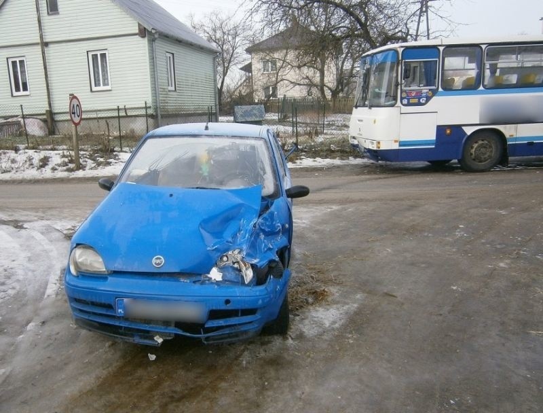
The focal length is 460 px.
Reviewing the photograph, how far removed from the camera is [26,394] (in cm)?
303

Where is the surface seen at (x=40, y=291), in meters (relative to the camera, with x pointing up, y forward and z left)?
(-0.88, 4.71, 2.39)

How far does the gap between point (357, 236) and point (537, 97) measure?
823cm

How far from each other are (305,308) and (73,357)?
201 centimetres

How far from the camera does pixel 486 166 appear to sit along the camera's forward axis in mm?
12156

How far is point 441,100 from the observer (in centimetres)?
1157

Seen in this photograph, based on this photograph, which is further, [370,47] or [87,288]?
[370,47]

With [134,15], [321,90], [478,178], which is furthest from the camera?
[321,90]

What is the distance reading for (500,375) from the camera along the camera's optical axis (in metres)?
3.21

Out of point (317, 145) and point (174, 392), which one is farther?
point (317, 145)

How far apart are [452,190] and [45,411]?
8.97 metres

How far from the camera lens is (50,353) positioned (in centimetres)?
356

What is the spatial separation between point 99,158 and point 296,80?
31.3m

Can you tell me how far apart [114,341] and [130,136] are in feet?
59.2

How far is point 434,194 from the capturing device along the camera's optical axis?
31.1 feet

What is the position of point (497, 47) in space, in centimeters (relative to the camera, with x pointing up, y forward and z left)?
(405, 1166, -579)

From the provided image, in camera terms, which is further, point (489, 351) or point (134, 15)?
point (134, 15)

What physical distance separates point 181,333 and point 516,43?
12.1 metres

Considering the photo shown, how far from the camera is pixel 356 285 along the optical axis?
4.88 m

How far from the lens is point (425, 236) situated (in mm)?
6641

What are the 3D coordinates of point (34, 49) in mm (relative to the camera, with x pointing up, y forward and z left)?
(7504, 21875, 11378)

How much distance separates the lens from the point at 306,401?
9.59 feet

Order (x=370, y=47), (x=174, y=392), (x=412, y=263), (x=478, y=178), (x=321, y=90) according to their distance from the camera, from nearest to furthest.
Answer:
(x=174, y=392) → (x=412, y=263) → (x=478, y=178) → (x=370, y=47) → (x=321, y=90)
